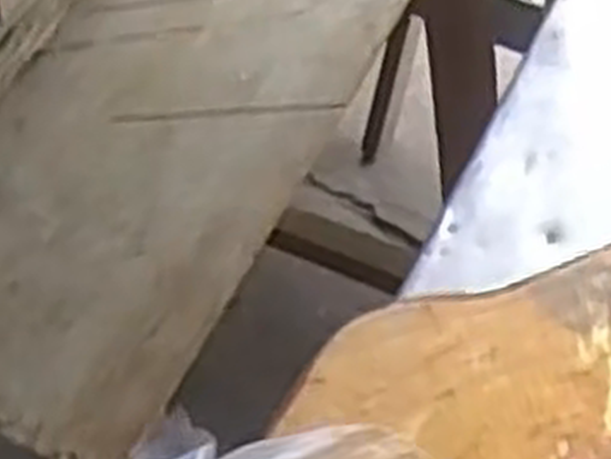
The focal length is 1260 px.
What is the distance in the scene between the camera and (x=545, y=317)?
599 millimetres

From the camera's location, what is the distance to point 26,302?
22.74 inches

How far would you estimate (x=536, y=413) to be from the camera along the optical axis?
576mm

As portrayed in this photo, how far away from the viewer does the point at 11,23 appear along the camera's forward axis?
59.2 cm

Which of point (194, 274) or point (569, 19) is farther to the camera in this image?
point (569, 19)

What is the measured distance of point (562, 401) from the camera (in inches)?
22.80

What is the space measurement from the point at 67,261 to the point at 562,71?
0.362m

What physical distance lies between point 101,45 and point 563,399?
29.0 cm

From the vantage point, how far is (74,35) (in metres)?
0.648

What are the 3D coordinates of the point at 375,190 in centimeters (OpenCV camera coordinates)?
(8.8, -4.8, 157.8)

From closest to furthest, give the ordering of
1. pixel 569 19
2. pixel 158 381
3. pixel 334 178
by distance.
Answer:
1. pixel 158 381
2. pixel 569 19
3. pixel 334 178

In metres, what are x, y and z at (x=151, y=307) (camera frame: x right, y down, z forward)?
(-0.069, 0.035, 0.569)

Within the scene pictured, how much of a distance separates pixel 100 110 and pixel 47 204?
0.058 meters

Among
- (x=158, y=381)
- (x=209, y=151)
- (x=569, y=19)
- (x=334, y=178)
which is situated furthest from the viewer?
(x=334, y=178)

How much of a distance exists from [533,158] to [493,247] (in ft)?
0.210

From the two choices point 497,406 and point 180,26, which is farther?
point 180,26

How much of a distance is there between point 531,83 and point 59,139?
309 millimetres

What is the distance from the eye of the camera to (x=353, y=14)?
62.8cm

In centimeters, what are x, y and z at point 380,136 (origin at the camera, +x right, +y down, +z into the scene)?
(9.6, -11.8, 159.5)

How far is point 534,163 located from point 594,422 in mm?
214

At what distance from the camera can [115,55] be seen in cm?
64.4

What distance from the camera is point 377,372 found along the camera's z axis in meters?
0.594
